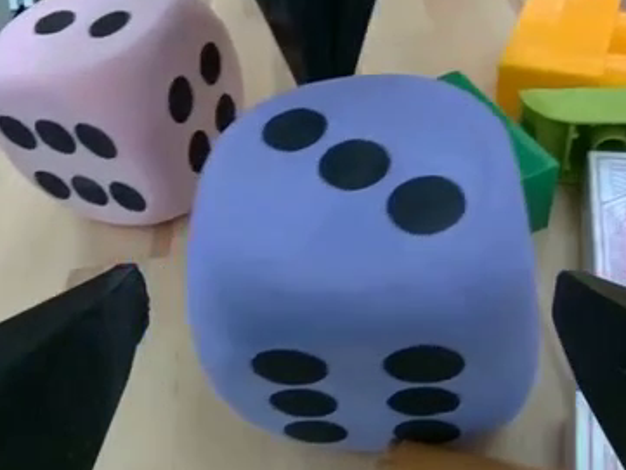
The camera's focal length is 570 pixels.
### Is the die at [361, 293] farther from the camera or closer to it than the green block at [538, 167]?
Closer

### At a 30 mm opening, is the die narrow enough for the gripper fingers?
No

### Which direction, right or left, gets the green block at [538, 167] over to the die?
Left

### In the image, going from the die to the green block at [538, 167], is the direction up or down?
Up

